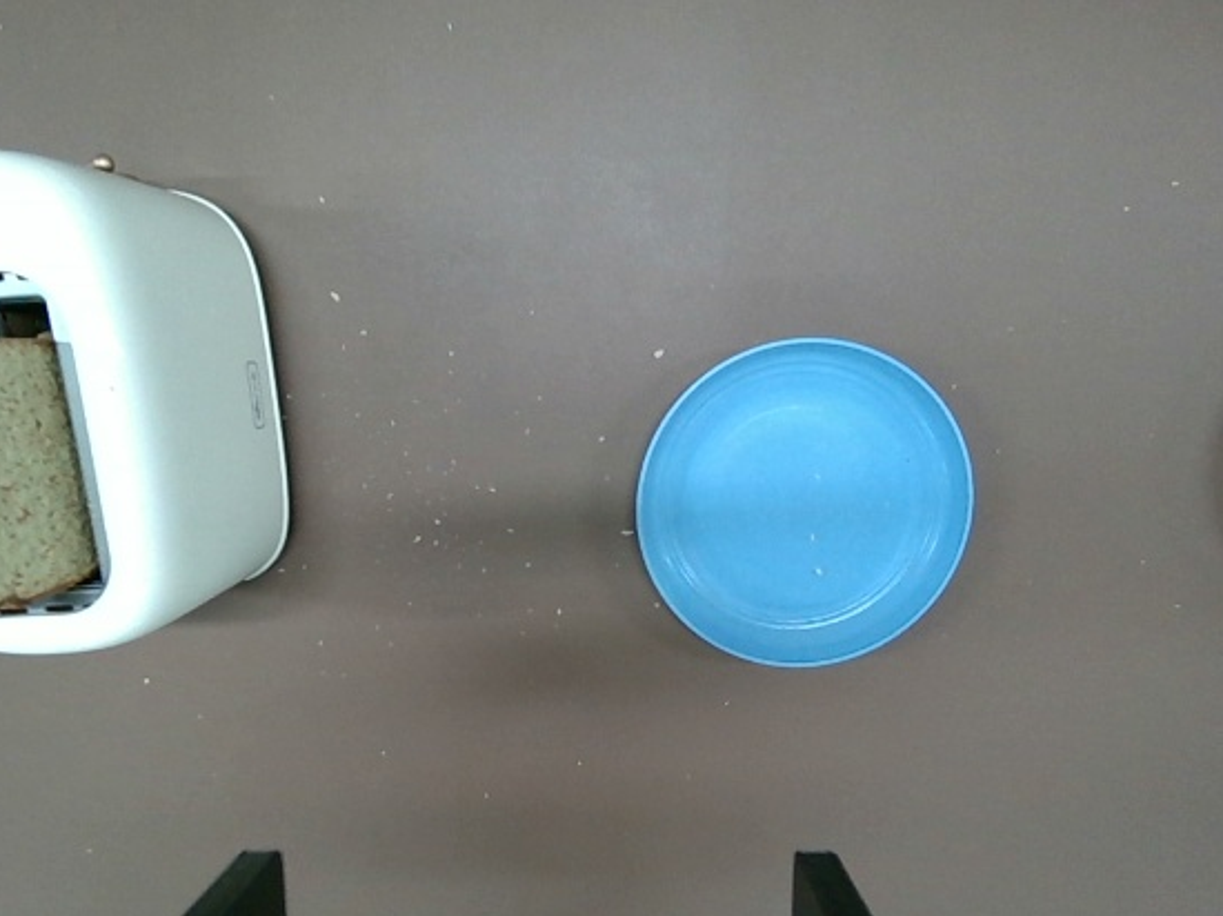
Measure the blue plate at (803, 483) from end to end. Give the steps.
True size ≈ 19.8 cm
Edges: (637, 502), (972, 502)
Size in pixels = 972 − 637 = 335 px
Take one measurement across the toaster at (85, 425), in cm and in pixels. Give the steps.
True size ≈ 21.1 cm
Edges: (45, 159), (118, 642)
Size in pixels = √((118 − 45)² + (642 − 159)²) = 488 px
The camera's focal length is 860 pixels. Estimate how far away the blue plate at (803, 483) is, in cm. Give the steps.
Distance from the camera = focal length × true size / size in pixels = 860 × 19.8 / 335 = 50.8 cm
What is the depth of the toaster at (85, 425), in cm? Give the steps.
Distance from the camera = focal length × true size / size in pixels = 860 × 21.1 / 488 = 37.2 cm
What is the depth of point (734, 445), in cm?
51.9
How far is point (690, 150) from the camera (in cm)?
48.7
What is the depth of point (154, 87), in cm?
48.8
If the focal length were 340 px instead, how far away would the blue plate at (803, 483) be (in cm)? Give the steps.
Distance from the camera = focal length × true size / size in pixels = 340 × 19.8 / 335 = 20.1 cm
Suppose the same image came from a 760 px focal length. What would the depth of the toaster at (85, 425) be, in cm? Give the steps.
Distance from the camera = focal length × true size / size in pixels = 760 × 21.1 / 488 = 32.9 cm
